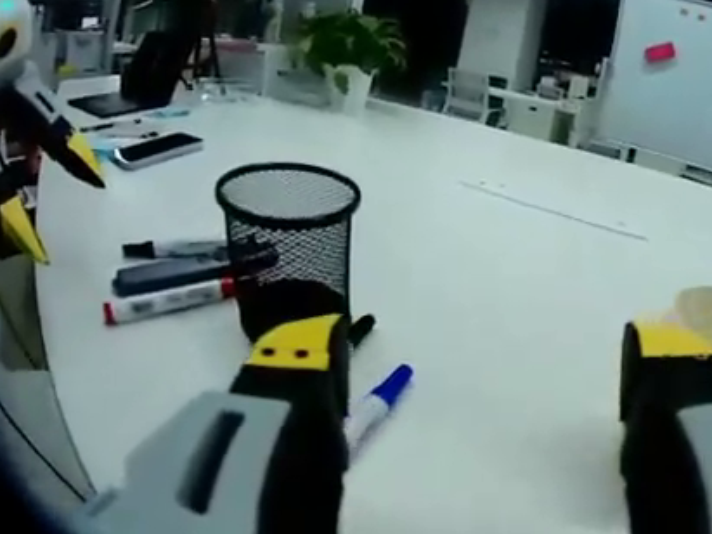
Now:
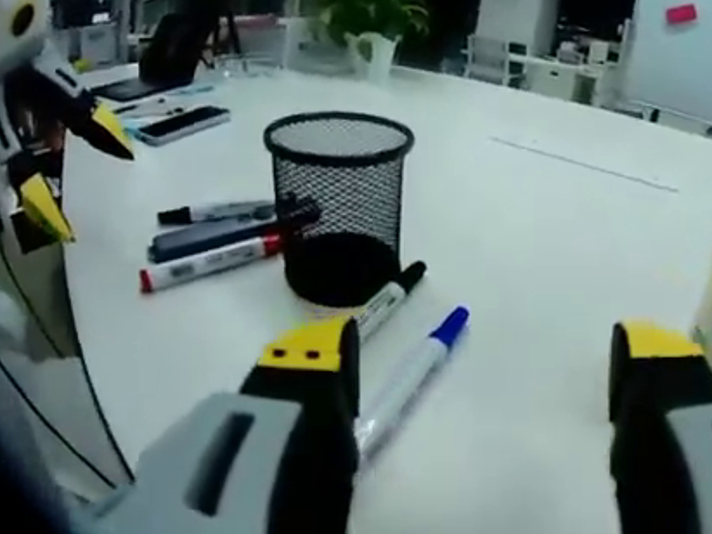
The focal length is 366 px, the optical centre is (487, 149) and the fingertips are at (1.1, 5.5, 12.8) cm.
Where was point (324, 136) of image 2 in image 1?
[276, 189]
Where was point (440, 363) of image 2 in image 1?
[380, 420]
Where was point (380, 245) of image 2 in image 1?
[332, 293]
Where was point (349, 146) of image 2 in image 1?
[297, 203]
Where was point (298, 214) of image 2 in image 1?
[257, 257]
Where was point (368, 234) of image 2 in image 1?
[321, 283]
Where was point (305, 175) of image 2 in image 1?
[255, 230]
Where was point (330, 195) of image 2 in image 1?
[279, 248]
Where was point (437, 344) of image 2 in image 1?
[378, 401]
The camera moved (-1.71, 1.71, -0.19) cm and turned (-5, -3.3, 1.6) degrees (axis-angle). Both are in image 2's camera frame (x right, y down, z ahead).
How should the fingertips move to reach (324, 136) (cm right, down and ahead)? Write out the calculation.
Same point in image 1: (276, 189)
Lens distortion: too large to triangulate
Estimated depth: about 22.2 cm
Right of the camera: about -10.6 cm
Down from the camera: about -0.9 cm
Offset = (right, down, depth) - fingertips = (-10.6, -0.9, 22.2) - (1.1, 5.5, 12.8) = (-11.7, -6.4, 9.4) cm
Between the fingers? no
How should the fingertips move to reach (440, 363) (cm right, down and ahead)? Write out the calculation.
Same point in image 1: (380, 420)
Lens distortion: too large to triangulate
Estimated depth: about 16.2 cm
Right of the camera: about -2.4 cm
Down from the camera: about 10.9 cm
Offset = (right, down, depth) - fingertips = (-2.4, 10.9, 16.2) - (1.1, 5.5, 12.8) = (-3.5, 5.4, 3.4) cm
Between the fingers? no
